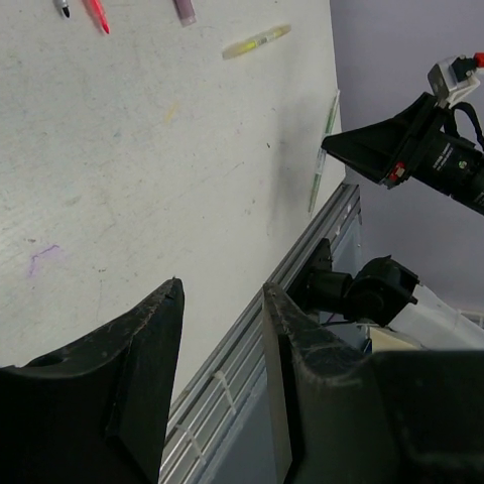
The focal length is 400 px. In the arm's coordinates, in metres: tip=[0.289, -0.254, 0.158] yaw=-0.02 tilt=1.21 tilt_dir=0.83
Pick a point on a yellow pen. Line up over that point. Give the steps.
Yellow pen: at (273, 34)
Spot straight below the gripper: (5, 262)
Error right in the picture ≈ 0.317 m
Error up in the picture ≈ 0.230 m
Picture right, in the arm's axes = (cos(yaw), sin(yaw)) = (cos(-0.02), sin(-0.02)) = (1.000, -0.020)
Picture up, in the arm's axes = (-sin(yaw), cos(yaw)) = (0.020, 1.000)
Move = error right * picture right + error up * picture up = 0.317 * (1.000, -0.020) + 0.230 * (0.020, 1.000) = (0.322, 0.224) m
Goal = tip + move = (0.289, -0.254) + (0.322, 0.224) = (0.611, -0.030) m
Length of the move = sqrt(0.322^2 + 0.224^2) = 0.392 m
Already lined up (within 0.02 m)? 0.392 >= 0.02, so no
